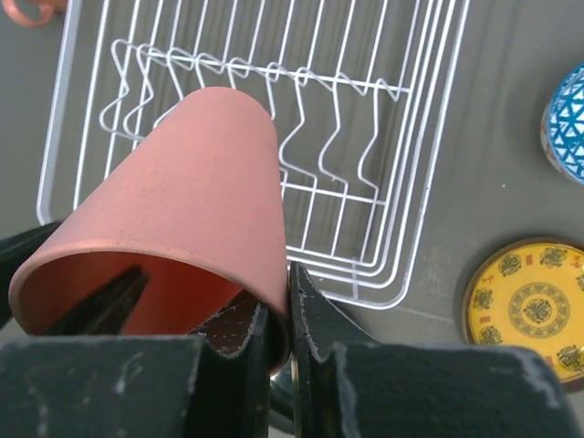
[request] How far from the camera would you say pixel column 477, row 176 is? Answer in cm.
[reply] 35
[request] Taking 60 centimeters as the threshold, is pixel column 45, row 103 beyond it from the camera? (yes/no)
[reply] no
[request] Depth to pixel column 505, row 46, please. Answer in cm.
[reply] 34
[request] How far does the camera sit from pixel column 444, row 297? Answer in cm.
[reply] 36
